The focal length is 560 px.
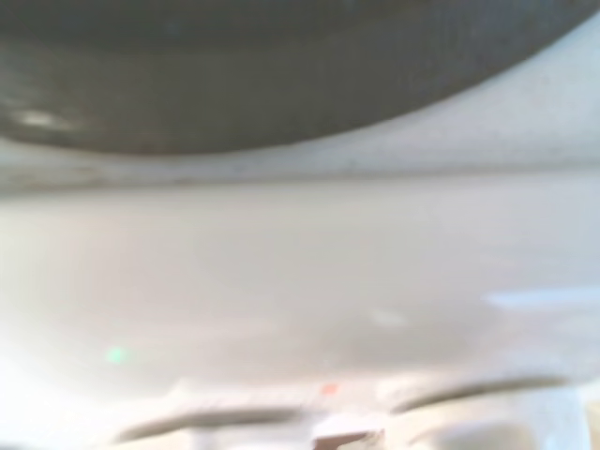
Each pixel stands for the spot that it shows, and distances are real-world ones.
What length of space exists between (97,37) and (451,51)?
50 millimetres

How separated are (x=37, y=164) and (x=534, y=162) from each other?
78 mm

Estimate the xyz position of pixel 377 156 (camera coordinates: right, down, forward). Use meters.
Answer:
(0.011, -0.011, 0.089)

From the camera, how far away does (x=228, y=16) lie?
78 mm

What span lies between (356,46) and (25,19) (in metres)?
0.044

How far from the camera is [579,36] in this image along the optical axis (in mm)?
90

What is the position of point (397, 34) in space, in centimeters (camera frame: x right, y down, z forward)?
(1.3, -2.8, 8.2)

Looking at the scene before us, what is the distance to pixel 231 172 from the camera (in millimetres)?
85

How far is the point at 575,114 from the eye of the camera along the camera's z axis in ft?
0.311

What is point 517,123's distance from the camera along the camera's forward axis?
9.3 cm

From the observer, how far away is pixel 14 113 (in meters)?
0.077

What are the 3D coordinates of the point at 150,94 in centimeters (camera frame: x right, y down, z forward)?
(-2.2, -1.9, 7.9)

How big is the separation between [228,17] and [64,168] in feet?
0.104

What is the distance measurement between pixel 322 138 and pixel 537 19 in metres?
0.037

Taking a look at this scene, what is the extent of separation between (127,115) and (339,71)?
0.101ft

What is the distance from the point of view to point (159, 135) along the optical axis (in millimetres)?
81

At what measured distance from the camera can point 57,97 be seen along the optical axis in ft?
0.253

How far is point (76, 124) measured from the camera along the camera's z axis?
0.079 metres
